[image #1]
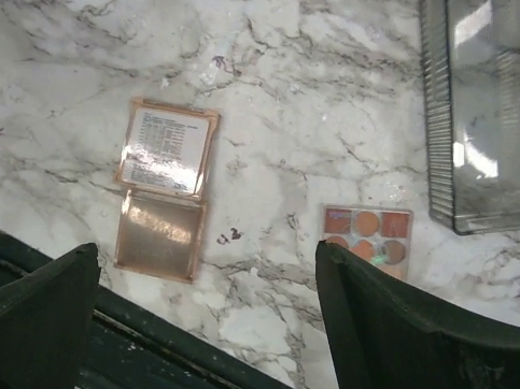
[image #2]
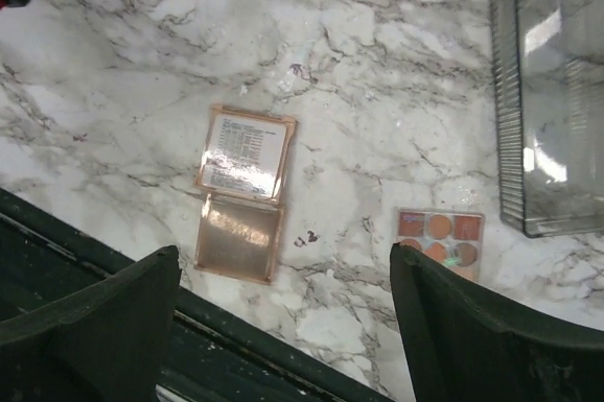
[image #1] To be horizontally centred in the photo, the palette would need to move left.
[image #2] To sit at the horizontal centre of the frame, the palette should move left.
